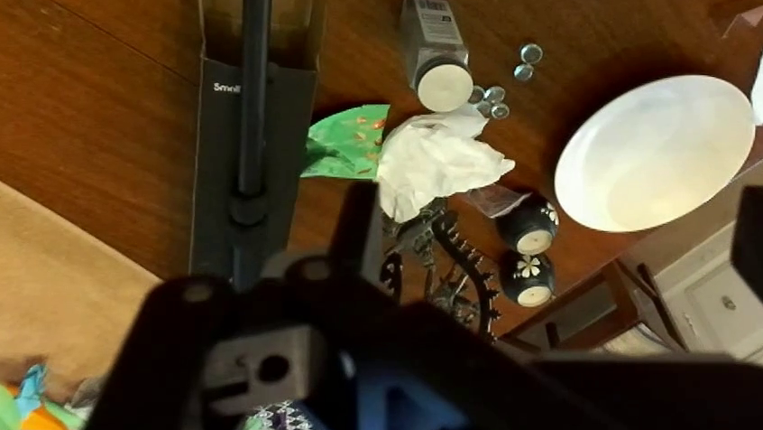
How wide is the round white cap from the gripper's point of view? 41 mm
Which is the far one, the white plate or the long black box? the white plate
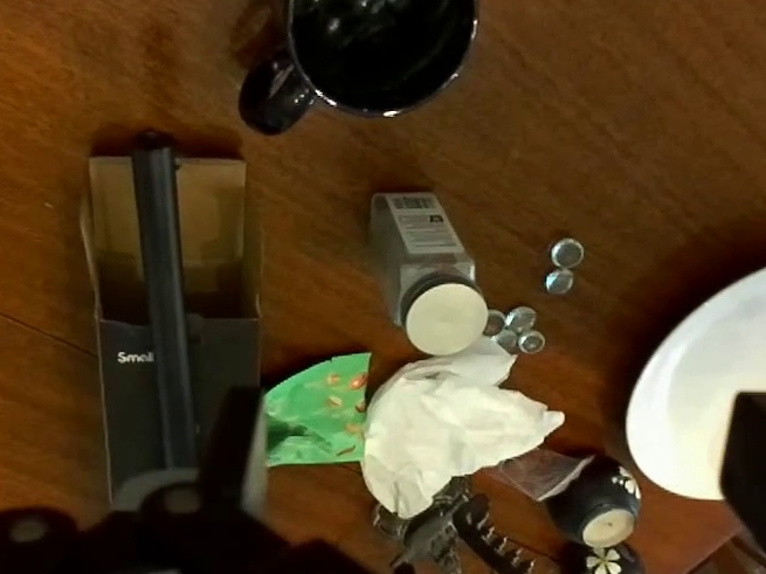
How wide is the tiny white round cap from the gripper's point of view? 43 mm
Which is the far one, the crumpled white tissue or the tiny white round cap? the crumpled white tissue
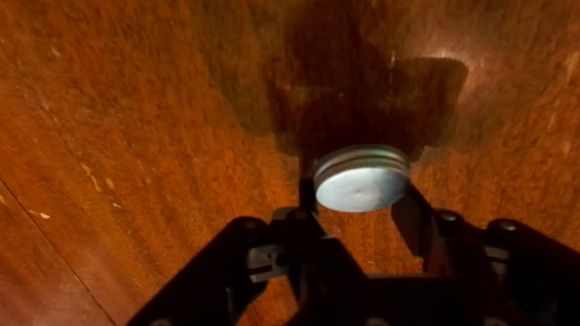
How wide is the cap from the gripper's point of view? 40 mm
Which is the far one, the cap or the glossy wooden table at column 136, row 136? the glossy wooden table
